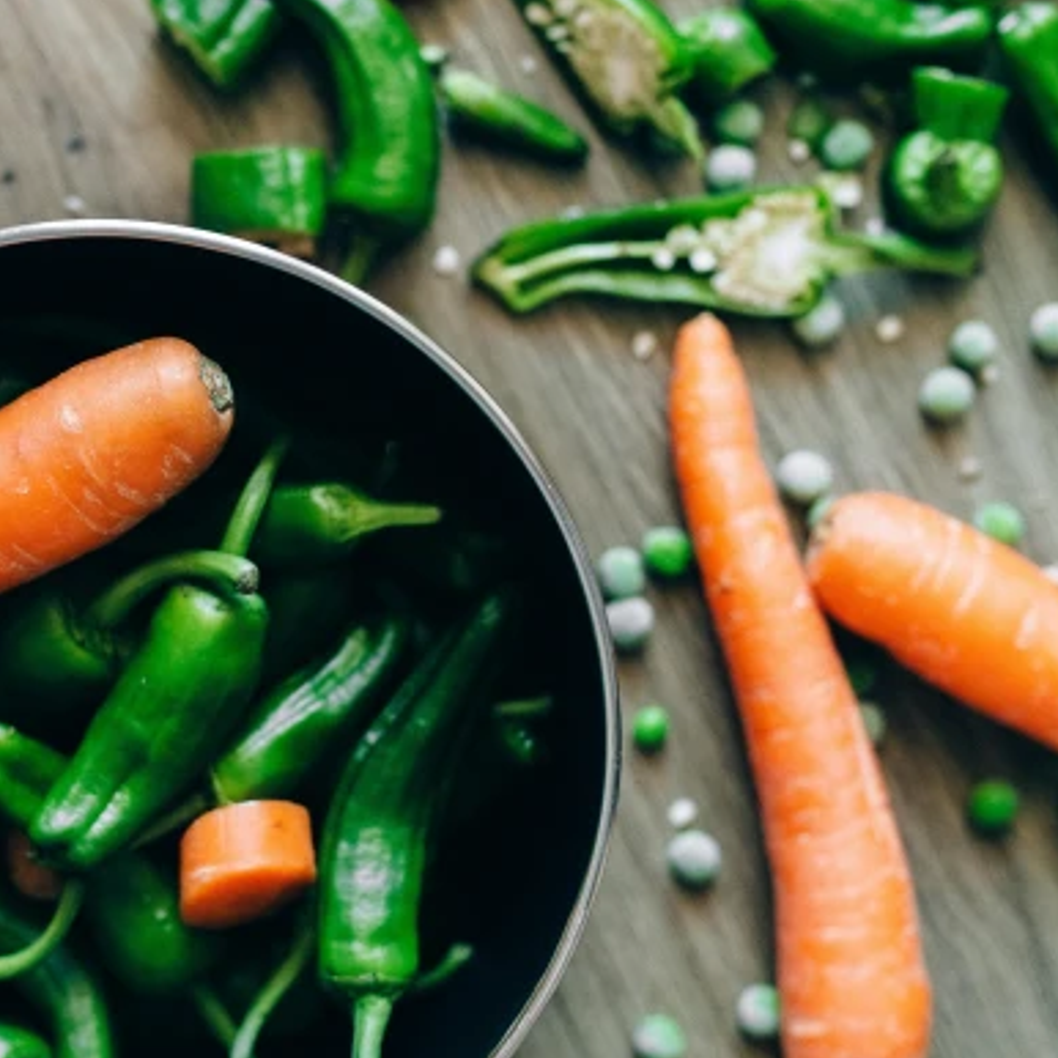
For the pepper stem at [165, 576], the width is 0.5 cm.
